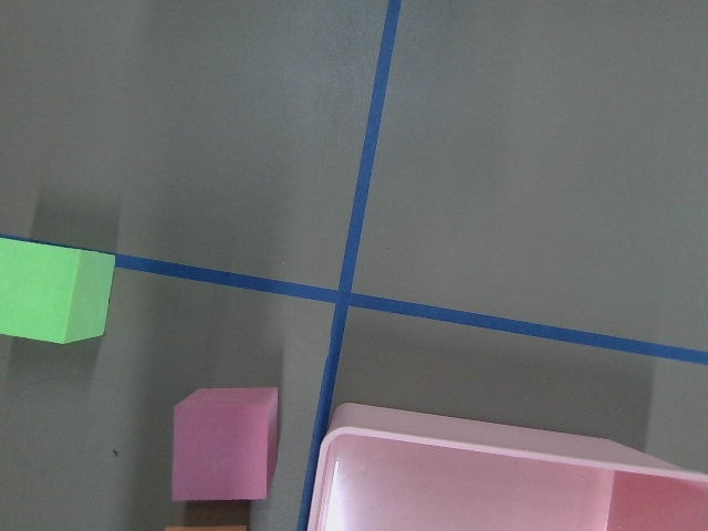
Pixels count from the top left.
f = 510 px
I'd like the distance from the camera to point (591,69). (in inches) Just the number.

16.2

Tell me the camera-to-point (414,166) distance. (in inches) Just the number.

15.8

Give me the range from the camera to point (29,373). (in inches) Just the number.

14.9

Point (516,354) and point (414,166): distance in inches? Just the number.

6.6

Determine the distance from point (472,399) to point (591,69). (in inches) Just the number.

11.1

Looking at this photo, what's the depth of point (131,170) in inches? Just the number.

15.3

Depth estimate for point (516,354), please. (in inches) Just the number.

15.8

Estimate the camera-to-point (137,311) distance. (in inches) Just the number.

15.2

